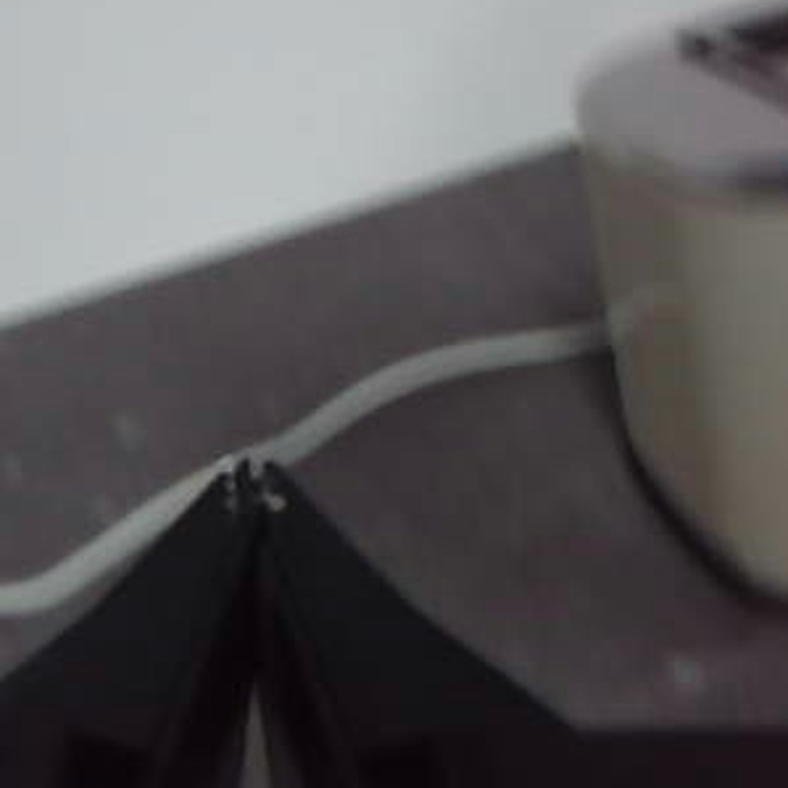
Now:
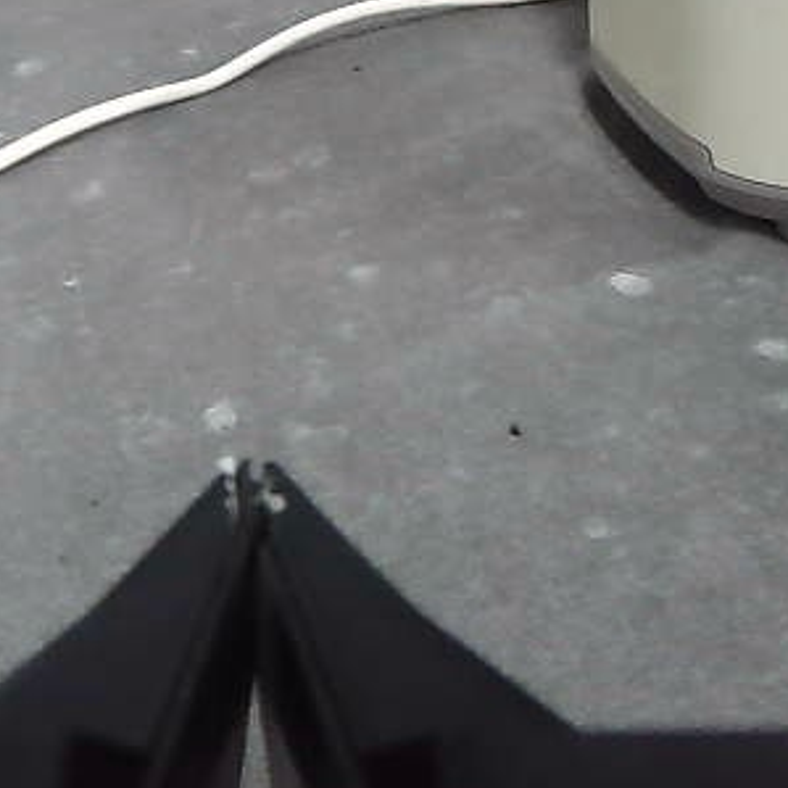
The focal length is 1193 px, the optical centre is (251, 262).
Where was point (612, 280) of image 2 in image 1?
[671, 669]
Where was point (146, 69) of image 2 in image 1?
[232, 428]
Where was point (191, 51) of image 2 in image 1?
[270, 406]
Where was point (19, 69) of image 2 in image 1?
[121, 433]
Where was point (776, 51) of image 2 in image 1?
[781, 487]
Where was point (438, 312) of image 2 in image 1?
hidden
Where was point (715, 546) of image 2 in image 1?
out of view
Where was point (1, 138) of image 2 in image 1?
[113, 512]
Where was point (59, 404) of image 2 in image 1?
out of view
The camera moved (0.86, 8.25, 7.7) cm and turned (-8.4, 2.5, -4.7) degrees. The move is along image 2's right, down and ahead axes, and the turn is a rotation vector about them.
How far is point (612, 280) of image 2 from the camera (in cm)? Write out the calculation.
Same point in image 1: (671, 669)
Lens distortion: small
Without the rotation = (671, 669) rotated by (8.4, -2.5, 4.7) degrees = (572, 507)
Shift in y = 507 - 280 = 227 px
Pixels from centre = 507 - 262 = 245 px
Depth = (focal length * move down - pixels from centre * move ahead) / shift = (1193 * 8.25 - 245 * 7.7) / 227 = (9842.25 - 1886.5) / 227 = 7955.75 / 227 = 35.0 cm
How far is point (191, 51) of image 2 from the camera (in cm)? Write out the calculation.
Same point in image 1: (270, 406)
Lens distortion: small
Without the rotation = (270, 406) rotated by (8.4, -2.5, 4.7) degrees = (213, 230)
Shift in y = 230 - 51 = 179 px
Pixels from centre = 230 - 262 = -32 px
Depth = (focal length * move down - pixels from centre * move ahead) / shift = (1193 * 8.25 - (-32) * 7.7) / 179 = (9842.25 - (-246.4)) / 179 = 10088.65 / 179 = 56.4 cm
